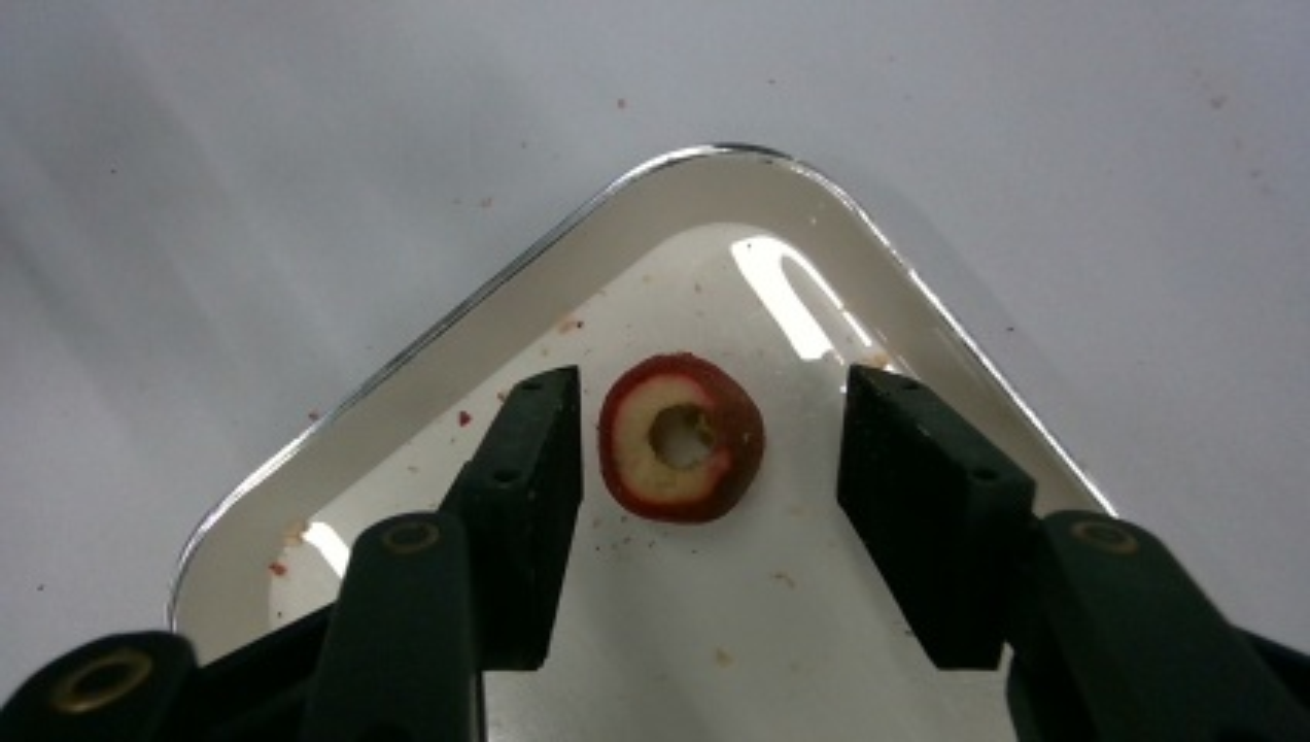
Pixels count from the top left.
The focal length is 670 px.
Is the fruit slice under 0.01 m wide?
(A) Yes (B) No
B
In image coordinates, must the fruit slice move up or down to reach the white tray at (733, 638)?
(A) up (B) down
B
